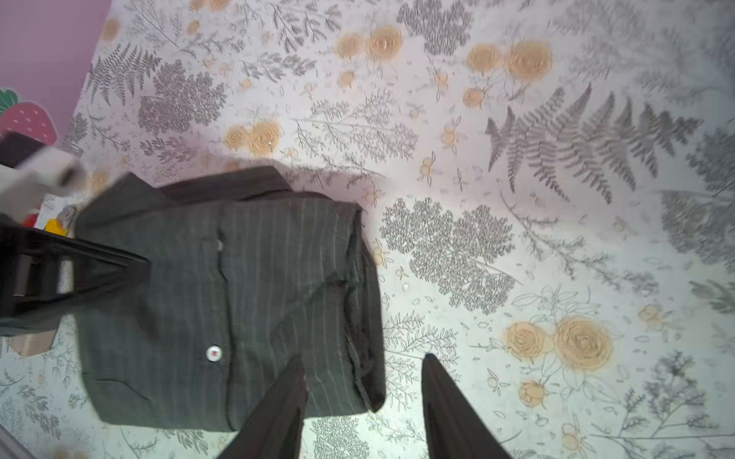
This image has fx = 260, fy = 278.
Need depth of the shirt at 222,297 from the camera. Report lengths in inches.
8.9 in
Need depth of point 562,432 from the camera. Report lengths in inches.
8.0 in
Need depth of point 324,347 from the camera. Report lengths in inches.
8.7 in
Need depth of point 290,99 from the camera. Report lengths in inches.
12.2 in
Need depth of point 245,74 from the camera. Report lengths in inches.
13.2 in
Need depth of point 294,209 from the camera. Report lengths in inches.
8.5 in
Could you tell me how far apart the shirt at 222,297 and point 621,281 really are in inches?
13.0 in
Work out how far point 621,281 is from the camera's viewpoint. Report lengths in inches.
8.1 in
